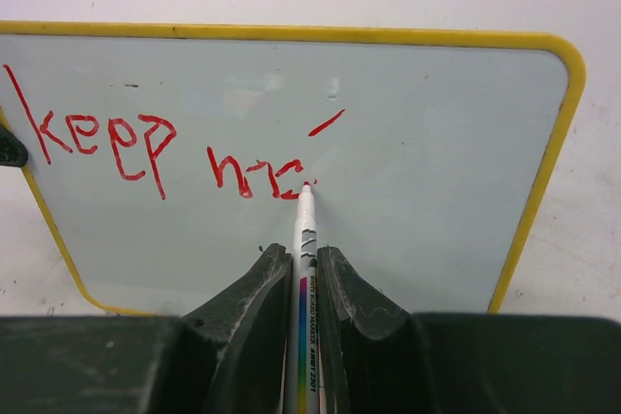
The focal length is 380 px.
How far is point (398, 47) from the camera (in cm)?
15.9
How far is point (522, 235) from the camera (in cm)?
19.6
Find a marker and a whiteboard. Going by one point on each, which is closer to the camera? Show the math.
Marker: at (301, 353), depth ~ 11.0 cm
Whiteboard: at (179, 122), depth ~ 19.8 cm
Compare the depths: 11.0 < 19.8
Closer: marker
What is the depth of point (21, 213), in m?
0.386
